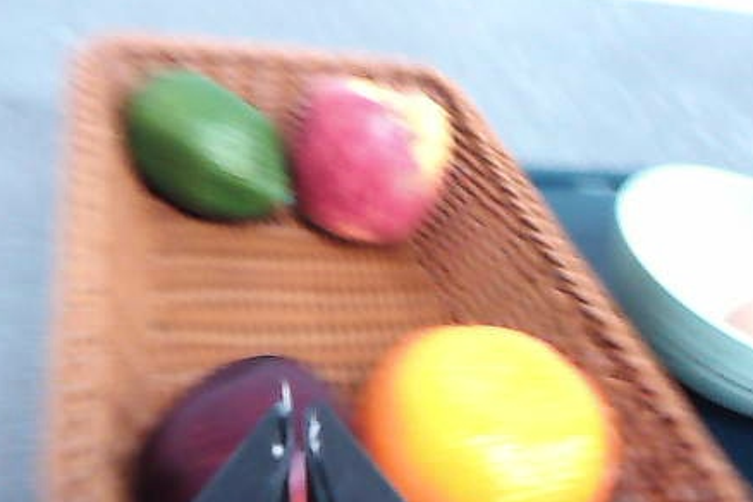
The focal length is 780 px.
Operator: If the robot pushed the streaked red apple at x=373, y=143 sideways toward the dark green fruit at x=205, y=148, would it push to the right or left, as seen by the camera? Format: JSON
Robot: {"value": "left"}
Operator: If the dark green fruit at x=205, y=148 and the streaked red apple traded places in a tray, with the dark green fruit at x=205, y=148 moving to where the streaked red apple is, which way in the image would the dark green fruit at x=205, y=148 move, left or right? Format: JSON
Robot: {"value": "right"}
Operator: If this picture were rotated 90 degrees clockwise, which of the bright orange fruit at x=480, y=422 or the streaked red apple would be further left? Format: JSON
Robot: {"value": "the bright orange fruit"}
